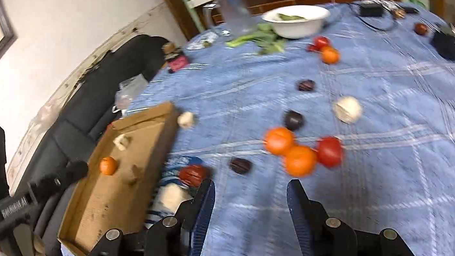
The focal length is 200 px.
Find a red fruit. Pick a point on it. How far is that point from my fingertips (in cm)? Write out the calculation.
Where the fingertips would meet: at (251, 186), depth ≈ 12.9 cm
Red fruit: at (330, 151), depth ≈ 18.3 cm
Ahead = object depth - fingertip depth = 18.3 - 12.9 = 5.4 cm
Right of the fingertips ≈ 7.8 cm
Down from the fingertips ≈ -1.7 cm
Distance = sqrt(ahead^2 + right^2 + down^2) = sqrt(5.4^2 + 7.8^2 + (-1.7)^2) = 9.6 cm
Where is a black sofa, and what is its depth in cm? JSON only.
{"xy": [90, 102], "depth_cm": 92.0}
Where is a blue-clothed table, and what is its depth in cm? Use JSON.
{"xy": [398, 167], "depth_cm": 16.0}
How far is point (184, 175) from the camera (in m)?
0.232
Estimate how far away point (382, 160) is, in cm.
17.3
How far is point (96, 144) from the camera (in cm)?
90.8
